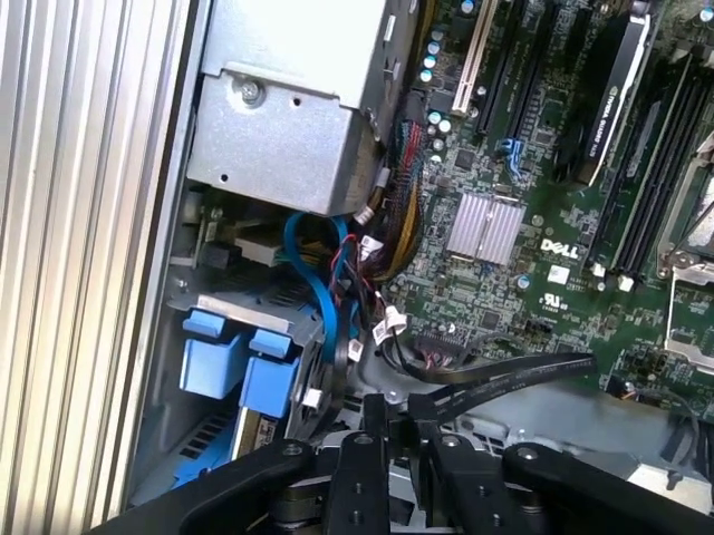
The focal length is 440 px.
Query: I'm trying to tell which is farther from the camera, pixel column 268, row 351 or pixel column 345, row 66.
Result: pixel column 268, row 351
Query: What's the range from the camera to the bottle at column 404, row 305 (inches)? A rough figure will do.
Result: Bottle not visible
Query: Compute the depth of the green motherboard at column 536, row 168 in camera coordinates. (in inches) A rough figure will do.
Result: 12
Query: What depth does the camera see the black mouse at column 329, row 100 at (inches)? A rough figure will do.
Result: Can't see any black mouse
